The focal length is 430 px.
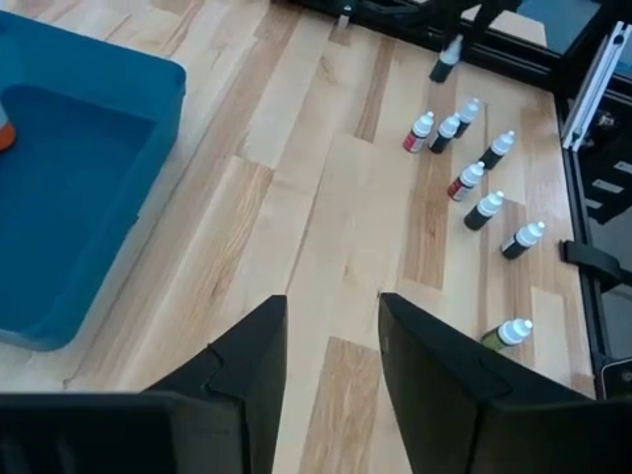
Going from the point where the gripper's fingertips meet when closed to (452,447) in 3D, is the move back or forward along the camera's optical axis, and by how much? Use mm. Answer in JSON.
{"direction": "back", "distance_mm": 43}

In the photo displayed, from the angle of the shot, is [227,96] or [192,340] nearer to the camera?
[192,340]

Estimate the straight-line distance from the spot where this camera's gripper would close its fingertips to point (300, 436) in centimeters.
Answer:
21.9

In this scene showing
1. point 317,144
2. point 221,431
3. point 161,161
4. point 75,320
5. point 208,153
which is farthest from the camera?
point 317,144

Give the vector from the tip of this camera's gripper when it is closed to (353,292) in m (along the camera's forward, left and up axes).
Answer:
(0.254, -0.026, -0.028)

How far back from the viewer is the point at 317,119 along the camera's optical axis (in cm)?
46.9

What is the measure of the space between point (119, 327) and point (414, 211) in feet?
0.941

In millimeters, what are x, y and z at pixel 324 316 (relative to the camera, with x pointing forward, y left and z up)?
(346, -6, -65)

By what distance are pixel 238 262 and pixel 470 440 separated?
12.01 inches

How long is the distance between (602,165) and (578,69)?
0.181m

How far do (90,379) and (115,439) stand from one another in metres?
0.293

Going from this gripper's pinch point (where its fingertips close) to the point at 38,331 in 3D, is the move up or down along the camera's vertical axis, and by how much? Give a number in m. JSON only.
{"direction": "down", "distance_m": 0.034}

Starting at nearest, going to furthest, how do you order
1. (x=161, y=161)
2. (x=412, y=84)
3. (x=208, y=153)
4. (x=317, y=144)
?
(x=161, y=161)
(x=208, y=153)
(x=317, y=144)
(x=412, y=84)

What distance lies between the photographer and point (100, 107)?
1.338ft

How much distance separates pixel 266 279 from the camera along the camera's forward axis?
35.1cm

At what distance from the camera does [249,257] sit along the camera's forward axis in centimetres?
35.9

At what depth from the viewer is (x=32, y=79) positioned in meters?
0.399

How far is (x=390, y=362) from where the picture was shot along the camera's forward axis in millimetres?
95

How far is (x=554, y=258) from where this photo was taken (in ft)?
1.443

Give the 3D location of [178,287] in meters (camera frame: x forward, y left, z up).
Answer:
(0.330, 0.108, -0.040)

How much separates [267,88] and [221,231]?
197 mm

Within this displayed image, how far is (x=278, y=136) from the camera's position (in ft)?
1.449

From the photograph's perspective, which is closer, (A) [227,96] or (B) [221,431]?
(B) [221,431]

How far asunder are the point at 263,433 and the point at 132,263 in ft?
0.957

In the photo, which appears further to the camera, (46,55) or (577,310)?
(577,310)

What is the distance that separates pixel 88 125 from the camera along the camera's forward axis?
0.393 m

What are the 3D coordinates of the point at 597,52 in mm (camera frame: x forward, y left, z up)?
(547, -352, 232)
